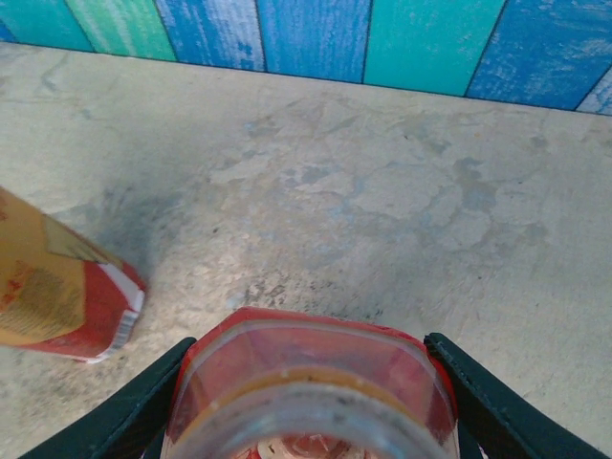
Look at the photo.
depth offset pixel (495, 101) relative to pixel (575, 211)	45mm
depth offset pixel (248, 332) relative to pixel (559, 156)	-217mm
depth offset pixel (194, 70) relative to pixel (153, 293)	87mm
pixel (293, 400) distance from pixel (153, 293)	229mm
